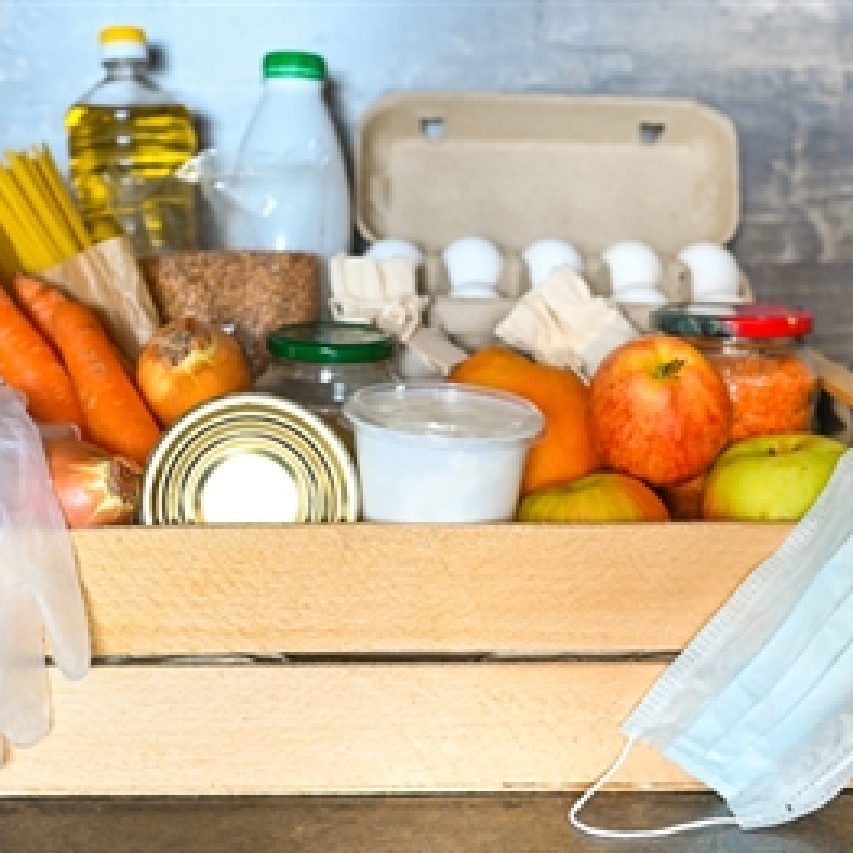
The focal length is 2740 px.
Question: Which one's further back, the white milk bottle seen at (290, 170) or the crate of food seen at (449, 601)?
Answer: The white milk bottle

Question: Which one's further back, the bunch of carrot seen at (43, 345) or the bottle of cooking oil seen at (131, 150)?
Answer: The bottle of cooking oil

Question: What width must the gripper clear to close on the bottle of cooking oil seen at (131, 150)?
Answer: About 8 centimetres

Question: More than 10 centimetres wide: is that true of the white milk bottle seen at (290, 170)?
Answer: No

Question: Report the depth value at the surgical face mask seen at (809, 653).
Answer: About 129 centimetres

